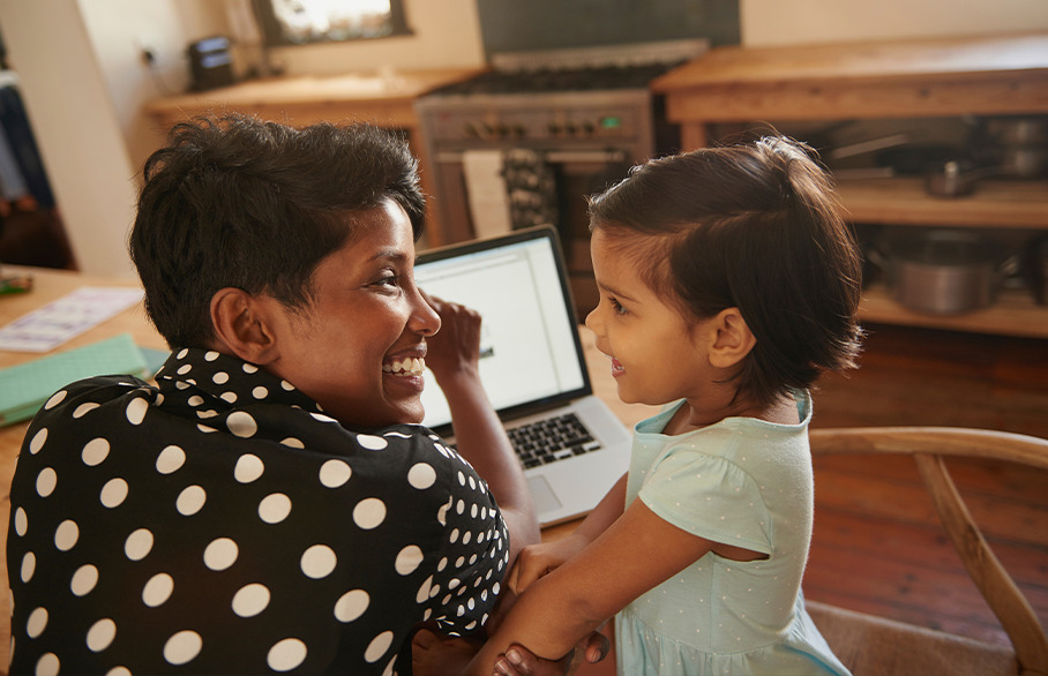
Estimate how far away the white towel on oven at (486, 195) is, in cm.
327.3
